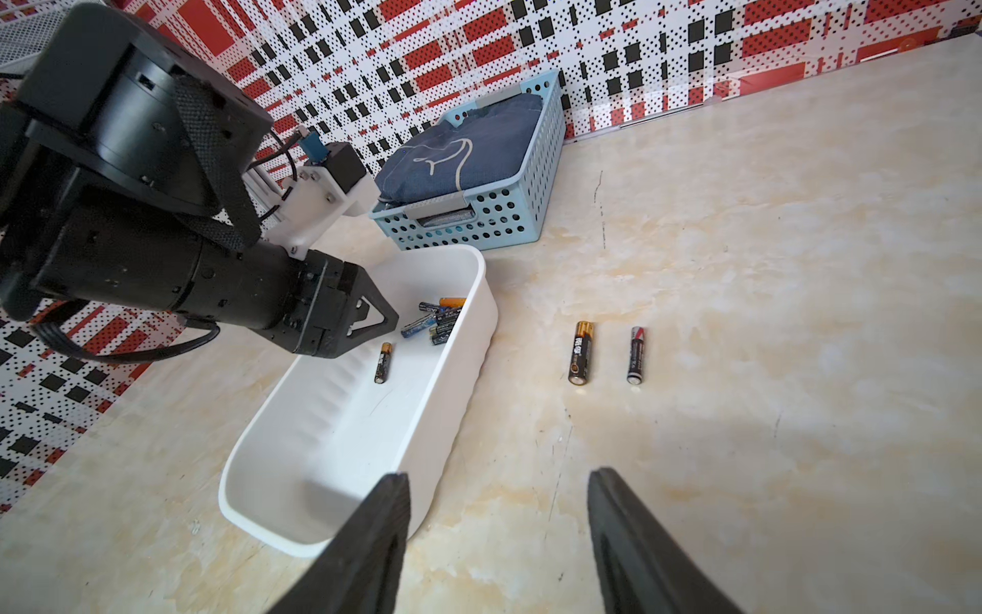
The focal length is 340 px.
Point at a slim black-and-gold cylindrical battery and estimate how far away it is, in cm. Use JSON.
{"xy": [584, 329], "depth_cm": 27.9}
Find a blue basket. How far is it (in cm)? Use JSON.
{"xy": [496, 216], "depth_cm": 38.5}
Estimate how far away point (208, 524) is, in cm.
31.5
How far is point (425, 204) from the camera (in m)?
0.381
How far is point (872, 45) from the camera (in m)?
0.408
